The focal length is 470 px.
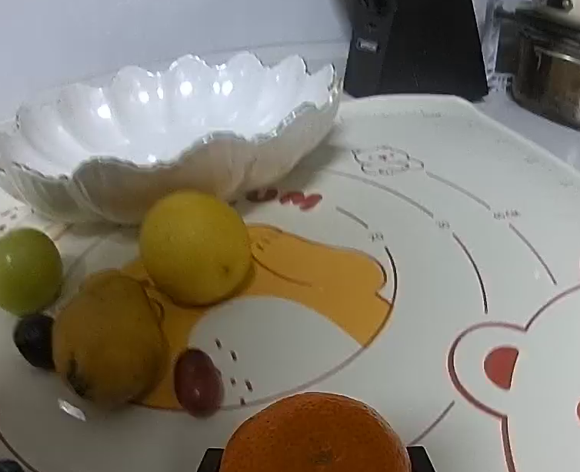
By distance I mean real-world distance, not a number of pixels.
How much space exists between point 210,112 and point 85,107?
12.6cm

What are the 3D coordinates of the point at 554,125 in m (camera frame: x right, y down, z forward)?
(0.323, -0.153, 0.520)

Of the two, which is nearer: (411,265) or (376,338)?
(376,338)

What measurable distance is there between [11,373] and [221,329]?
113mm

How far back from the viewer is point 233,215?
0.23 m

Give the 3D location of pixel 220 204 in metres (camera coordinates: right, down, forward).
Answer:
(-0.034, -0.016, 0.230)

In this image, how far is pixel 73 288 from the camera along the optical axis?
260 mm

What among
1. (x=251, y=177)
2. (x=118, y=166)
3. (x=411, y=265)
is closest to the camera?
(x=118, y=166)

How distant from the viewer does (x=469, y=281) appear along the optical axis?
249 mm

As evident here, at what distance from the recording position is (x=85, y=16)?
0.47 m

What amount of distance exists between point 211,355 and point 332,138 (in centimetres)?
28.2

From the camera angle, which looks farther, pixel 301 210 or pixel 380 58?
pixel 380 58

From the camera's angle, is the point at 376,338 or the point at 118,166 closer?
the point at 376,338

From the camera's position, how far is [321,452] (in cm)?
8.6

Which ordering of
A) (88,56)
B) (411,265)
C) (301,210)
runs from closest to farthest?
(411,265)
(301,210)
(88,56)

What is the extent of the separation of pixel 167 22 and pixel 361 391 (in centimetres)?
48.8

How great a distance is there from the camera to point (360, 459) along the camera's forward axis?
0.281 feet

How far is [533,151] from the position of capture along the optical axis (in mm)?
430

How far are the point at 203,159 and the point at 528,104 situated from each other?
0.49 m

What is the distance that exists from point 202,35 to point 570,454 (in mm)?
551

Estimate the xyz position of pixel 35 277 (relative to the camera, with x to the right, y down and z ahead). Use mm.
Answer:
(-138, 16, 230)

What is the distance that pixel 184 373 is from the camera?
0.590 ft

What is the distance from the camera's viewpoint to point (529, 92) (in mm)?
552
